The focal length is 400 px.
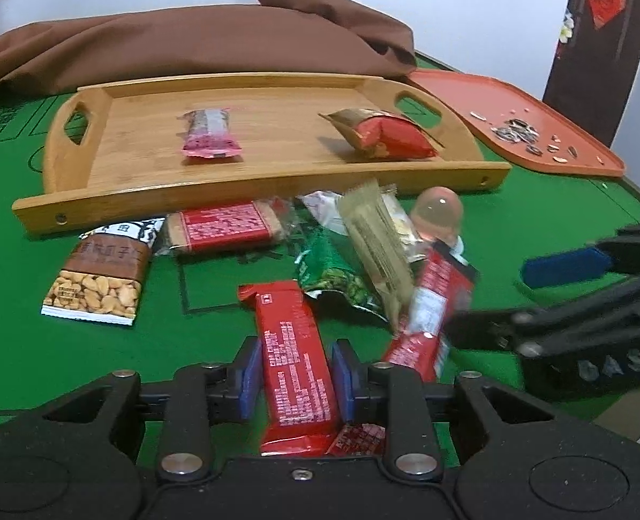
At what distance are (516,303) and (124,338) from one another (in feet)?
0.727

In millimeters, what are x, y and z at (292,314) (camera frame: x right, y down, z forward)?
(-12, 23, 169)

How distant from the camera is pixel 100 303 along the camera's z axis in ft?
0.573

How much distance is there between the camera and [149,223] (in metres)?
0.211

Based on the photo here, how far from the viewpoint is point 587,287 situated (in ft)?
0.805

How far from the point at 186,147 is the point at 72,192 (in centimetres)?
9.7

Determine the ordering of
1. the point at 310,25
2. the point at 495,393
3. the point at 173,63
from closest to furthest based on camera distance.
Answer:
the point at 495,393 < the point at 173,63 < the point at 310,25

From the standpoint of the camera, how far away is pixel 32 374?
14.3cm

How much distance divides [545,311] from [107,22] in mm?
573

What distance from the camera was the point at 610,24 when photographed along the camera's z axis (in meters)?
1.343

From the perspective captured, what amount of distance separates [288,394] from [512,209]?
0.887 ft

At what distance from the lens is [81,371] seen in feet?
0.497

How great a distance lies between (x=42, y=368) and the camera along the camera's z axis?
0.483ft

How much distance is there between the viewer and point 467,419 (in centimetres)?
8.2

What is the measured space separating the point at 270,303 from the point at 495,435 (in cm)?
12.6

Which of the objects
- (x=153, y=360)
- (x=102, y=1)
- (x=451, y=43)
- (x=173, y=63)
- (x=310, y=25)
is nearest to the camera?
(x=153, y=360)

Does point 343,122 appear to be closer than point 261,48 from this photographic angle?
Yes

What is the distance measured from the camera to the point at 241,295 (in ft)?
0.642

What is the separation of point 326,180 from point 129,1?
0.922 meters

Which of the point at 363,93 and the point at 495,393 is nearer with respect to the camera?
the point at 495,393

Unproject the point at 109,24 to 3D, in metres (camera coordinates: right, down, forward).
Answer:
(-0.278, -0.315, 0.411)

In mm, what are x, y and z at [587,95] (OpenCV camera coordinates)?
(1305, -779, 1494)
